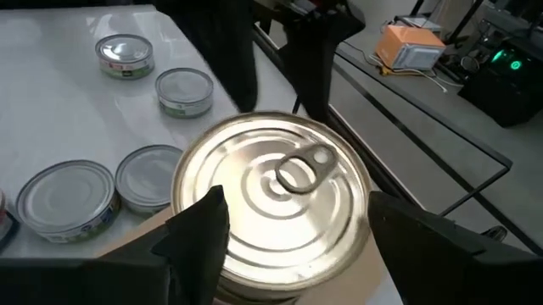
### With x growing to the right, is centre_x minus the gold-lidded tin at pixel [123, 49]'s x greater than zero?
yes

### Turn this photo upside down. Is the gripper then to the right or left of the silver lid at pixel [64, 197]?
left

